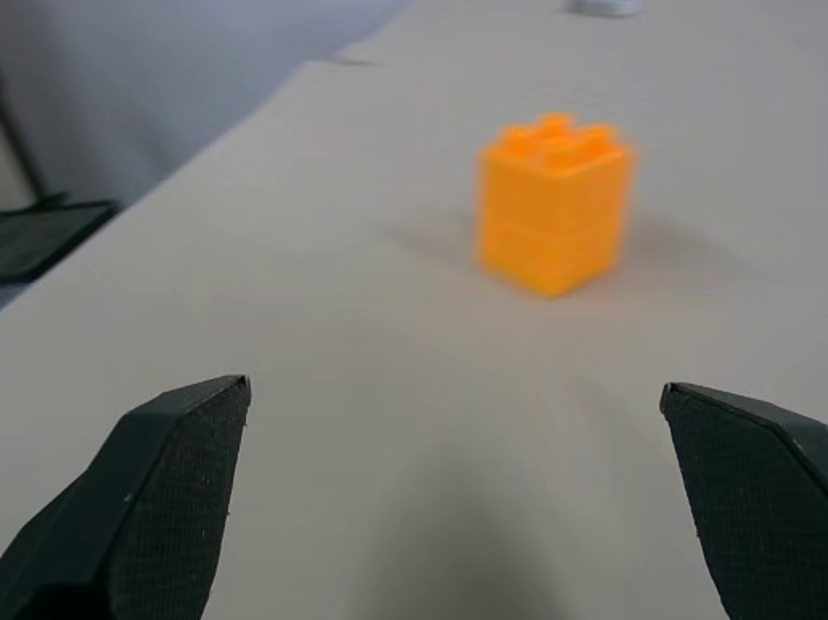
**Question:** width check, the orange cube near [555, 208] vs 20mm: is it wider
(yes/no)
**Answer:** Yes.

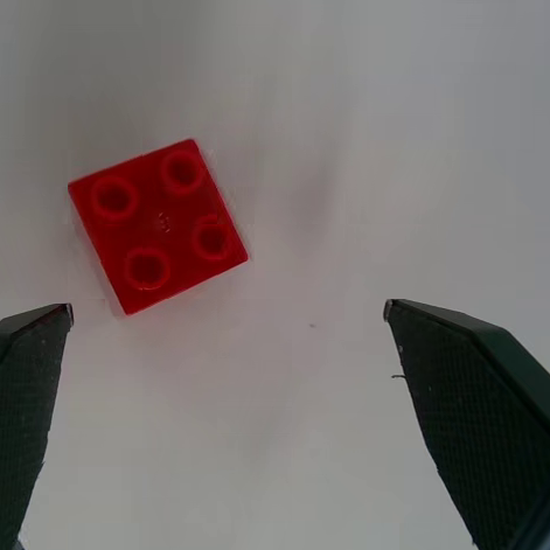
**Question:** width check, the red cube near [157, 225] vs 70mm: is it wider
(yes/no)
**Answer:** No.

